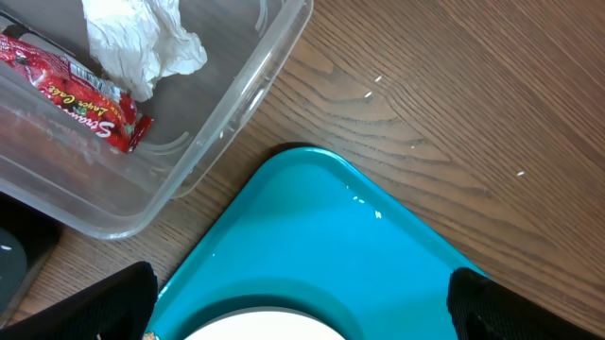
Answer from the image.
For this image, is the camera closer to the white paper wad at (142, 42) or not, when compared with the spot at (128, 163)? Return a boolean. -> true
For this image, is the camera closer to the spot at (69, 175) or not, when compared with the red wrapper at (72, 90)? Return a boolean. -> false
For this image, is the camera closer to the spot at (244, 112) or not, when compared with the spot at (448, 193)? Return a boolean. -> true
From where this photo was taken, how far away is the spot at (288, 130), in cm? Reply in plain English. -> Its depth is about 24.3 centimeters.
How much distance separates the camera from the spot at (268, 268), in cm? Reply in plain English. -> Around 25.9 centimeters.
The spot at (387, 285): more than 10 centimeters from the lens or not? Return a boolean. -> true
